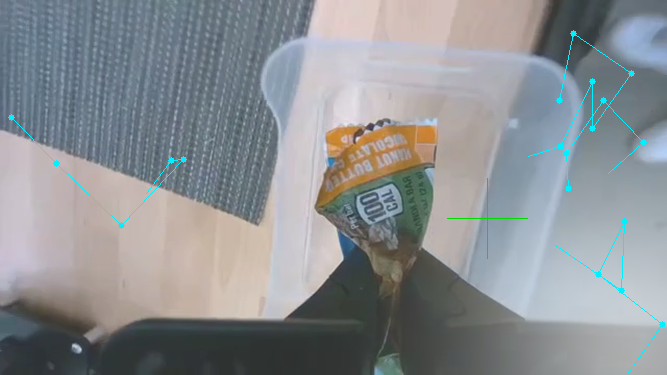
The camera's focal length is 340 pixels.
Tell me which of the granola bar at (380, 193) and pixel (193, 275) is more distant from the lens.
pixel (193, 275)
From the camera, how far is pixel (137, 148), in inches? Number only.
11
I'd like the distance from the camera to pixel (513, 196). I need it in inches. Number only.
9
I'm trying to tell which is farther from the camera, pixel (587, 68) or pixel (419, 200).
pixel (587, 68)
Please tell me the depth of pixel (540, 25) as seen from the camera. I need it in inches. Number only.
8
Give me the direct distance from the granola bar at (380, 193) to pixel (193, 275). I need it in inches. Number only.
10
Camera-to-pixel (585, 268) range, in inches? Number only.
9
